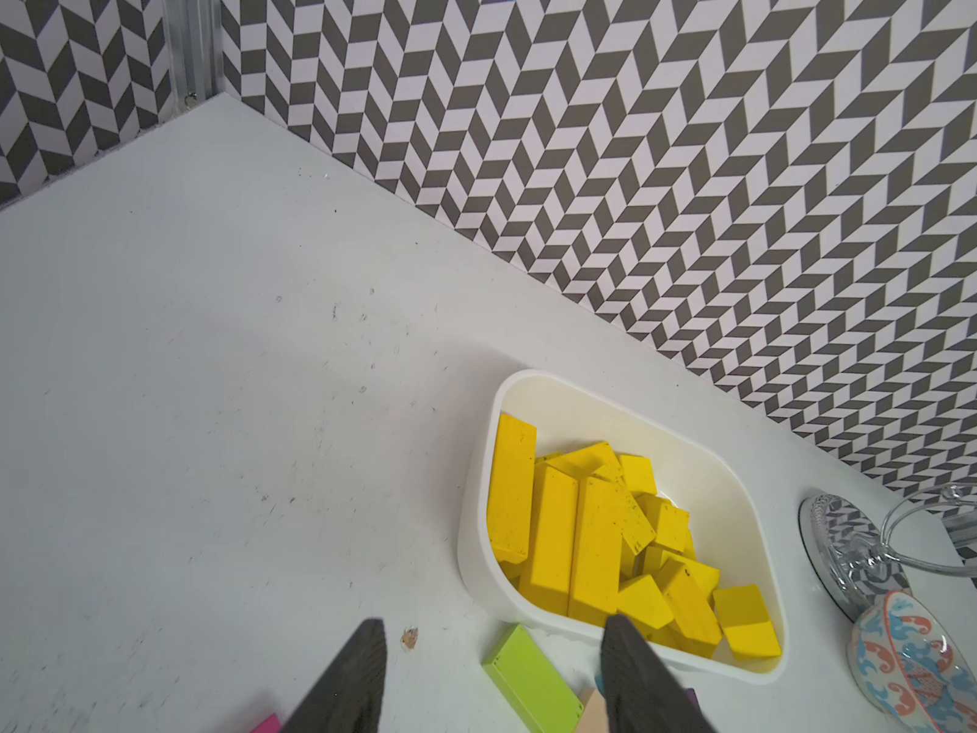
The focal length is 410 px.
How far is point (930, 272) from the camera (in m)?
0.42
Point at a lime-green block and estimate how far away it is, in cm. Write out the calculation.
Location: (532, 682)
Edge pixels: (509, 704), (555, 669)
Size in pixels = √((555 - 509)² + (704 - 669)²) = 58 px
Physical size ≈ 3.4 cm
Depth = focal length · physical size / size in pixels = 410 · 3.4 / 58 = 24.0 cm
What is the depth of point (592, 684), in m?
0.28
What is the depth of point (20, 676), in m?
0.17
